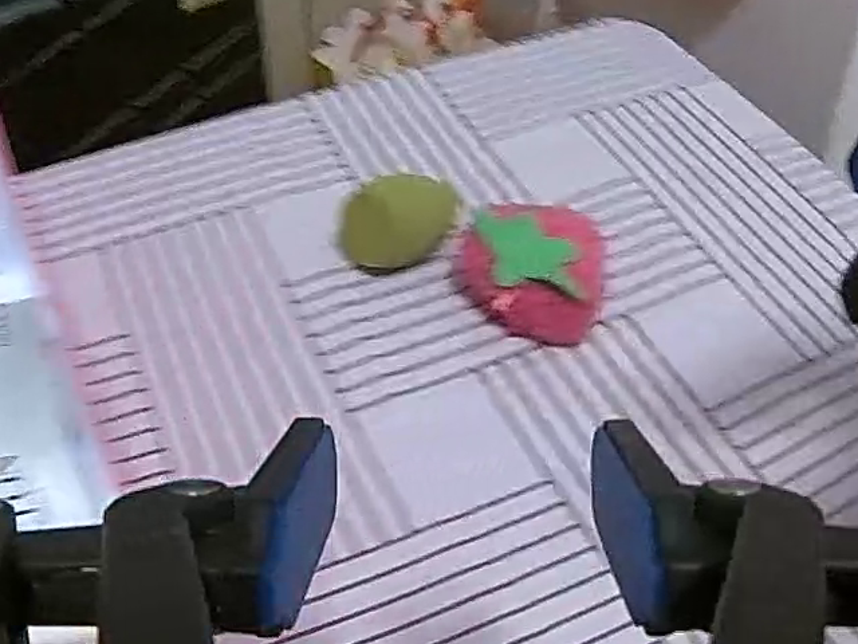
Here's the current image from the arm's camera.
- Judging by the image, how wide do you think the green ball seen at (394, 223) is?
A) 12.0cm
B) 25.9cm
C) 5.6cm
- C)
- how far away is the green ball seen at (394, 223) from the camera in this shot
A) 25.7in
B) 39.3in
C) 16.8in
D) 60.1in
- C)
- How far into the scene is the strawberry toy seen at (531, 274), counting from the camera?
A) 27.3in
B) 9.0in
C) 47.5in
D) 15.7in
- D)
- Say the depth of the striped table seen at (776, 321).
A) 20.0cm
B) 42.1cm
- B)
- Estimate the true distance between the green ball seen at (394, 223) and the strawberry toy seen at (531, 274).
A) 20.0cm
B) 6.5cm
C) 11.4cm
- B)
